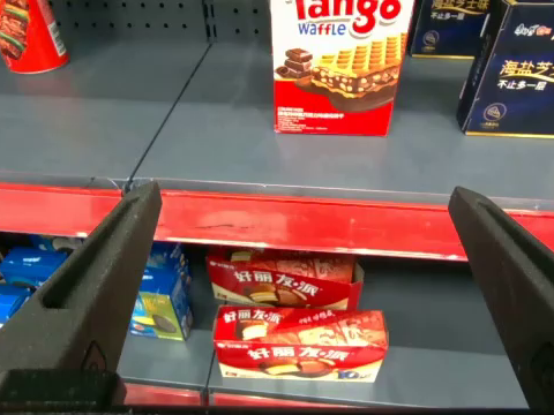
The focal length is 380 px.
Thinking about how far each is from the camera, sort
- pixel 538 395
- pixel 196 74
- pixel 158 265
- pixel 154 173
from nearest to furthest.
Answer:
pixel 538 395 < pixel 154 173 < pixel 196 74 < pixel 158 265

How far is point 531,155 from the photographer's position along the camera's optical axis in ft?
0.98

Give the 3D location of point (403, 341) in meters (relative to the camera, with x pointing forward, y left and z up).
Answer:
(0.567, -0.191, -0.203)

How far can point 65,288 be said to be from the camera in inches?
3.19

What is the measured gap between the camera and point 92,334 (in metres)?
0.08

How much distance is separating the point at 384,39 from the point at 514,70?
0.11 m

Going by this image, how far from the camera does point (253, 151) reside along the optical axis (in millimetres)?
304

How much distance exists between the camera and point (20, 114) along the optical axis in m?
0.35

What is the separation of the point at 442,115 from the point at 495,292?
28.2 cm

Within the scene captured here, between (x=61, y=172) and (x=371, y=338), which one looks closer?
(x=61, y=172)

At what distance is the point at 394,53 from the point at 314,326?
344mm

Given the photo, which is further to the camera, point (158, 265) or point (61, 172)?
point (158, 265)

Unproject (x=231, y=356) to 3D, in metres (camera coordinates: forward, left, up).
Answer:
(0.497, 0.060, -0.197)

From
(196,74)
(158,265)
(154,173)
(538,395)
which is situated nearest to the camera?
(538,395)

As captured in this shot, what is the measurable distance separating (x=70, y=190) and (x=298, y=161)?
175 millimetres

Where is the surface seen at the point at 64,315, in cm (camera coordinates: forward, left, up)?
(7.3, 4.1, -2.1)

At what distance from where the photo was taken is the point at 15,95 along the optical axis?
0.37 metres

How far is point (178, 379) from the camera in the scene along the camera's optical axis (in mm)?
524

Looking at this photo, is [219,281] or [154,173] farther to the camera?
[219,281]

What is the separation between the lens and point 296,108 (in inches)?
12.24

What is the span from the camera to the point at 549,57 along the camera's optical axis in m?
0.28

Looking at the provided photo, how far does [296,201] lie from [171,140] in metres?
0.12

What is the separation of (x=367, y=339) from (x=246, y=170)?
30.0 cm
